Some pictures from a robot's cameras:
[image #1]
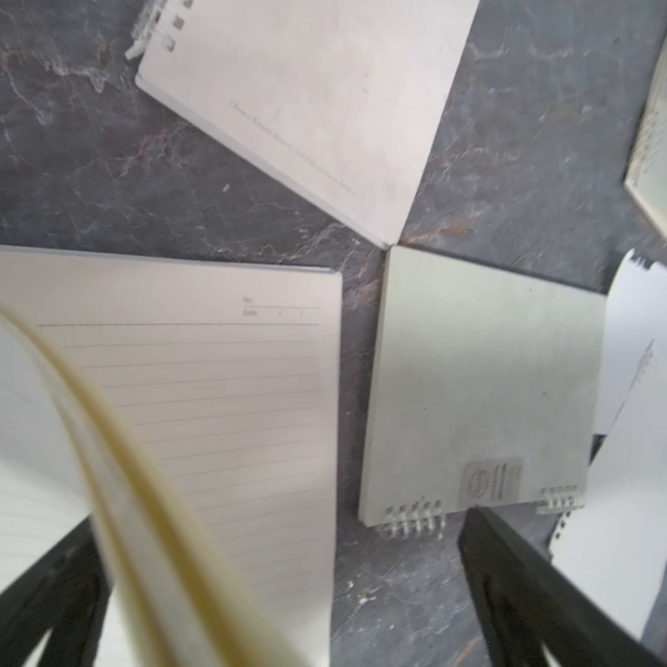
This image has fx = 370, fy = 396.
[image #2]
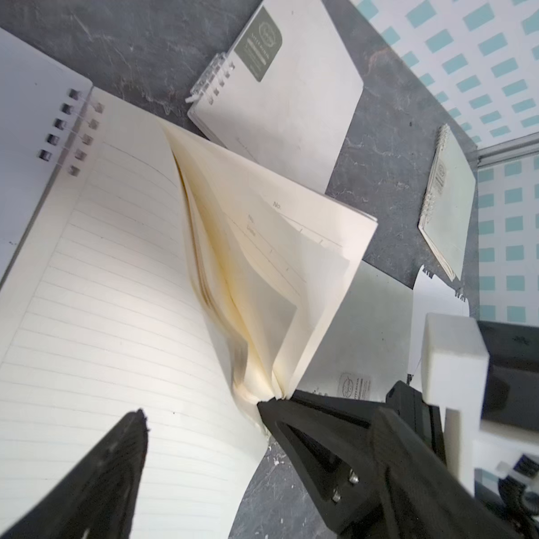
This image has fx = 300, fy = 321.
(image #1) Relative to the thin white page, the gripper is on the right.
